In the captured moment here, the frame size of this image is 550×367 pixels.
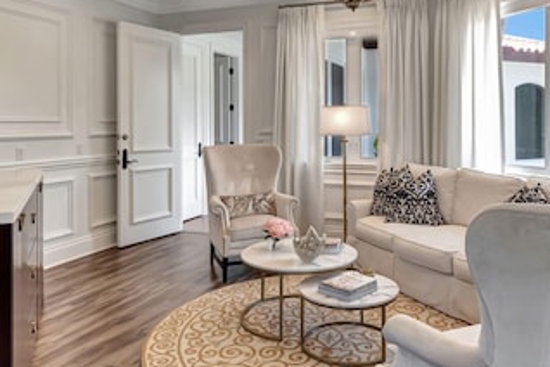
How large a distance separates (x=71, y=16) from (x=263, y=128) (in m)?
2.17

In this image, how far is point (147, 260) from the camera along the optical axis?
4.72 m

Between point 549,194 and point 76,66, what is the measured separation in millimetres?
4148

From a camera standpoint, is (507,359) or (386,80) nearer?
(507,359)

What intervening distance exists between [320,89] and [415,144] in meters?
1.09

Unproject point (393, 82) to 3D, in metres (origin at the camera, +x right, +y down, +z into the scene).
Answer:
(1.14, -0.98, 4.65)

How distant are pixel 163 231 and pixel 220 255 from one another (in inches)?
66.1

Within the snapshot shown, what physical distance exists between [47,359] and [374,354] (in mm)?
1754

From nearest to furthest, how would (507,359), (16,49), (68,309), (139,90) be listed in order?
(507,359) < (68,309) < (16,49) < (139,90)

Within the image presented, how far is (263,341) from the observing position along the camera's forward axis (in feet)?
9.82

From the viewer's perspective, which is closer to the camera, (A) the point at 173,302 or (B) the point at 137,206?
(A) the point at 173,302

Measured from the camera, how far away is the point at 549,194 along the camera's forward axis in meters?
3.05

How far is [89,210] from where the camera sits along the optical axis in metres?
5.02

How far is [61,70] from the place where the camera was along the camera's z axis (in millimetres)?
4620

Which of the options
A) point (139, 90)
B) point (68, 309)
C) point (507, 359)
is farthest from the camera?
point (139, 90)

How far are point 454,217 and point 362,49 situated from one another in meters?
2.04

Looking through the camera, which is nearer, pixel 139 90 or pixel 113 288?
pixel 113 288

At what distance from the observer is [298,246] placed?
2.97 m

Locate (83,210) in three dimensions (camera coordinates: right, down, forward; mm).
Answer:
(-1810, 232, 4949)

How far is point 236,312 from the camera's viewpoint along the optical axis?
11.2 ft

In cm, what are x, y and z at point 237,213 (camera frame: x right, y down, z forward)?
(-30, 24, 435)

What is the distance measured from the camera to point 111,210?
17.3 feet

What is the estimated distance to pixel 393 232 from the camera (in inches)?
145
